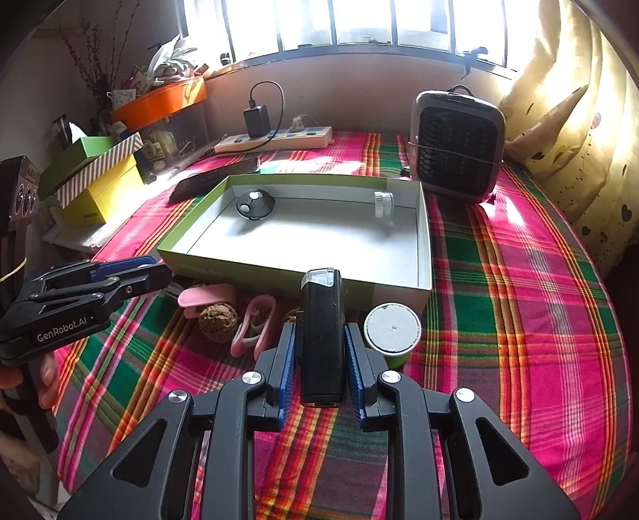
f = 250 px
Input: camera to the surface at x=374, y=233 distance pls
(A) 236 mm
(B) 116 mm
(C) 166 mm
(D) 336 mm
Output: (A) 236 mm
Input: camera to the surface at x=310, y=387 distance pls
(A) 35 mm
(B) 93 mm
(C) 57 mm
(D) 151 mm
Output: (B) 93 mm
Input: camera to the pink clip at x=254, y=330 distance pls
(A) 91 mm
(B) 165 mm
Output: (B) 165 mm
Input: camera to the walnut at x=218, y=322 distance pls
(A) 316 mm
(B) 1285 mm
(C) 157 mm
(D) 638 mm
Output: (C) 157 mm
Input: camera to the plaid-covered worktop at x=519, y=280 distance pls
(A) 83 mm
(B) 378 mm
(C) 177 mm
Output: (C) 177 mm
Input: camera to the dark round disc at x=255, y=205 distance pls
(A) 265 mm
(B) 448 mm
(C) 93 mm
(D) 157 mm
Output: (A) 265 mm
